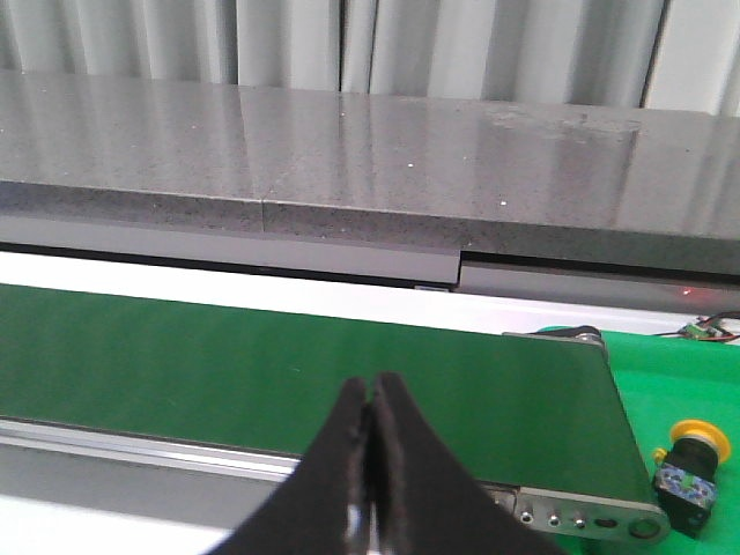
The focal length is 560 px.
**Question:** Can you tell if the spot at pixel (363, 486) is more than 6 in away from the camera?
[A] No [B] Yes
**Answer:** [A]

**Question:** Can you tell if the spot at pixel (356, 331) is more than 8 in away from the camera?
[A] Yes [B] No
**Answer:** [A]

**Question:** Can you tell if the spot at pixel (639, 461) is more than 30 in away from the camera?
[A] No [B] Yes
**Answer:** [A]

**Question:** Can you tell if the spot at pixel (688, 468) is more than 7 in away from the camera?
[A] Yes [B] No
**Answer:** [A]

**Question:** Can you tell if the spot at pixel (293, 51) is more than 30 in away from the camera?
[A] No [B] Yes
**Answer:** [B]

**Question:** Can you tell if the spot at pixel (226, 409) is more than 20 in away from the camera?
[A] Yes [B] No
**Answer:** [B]

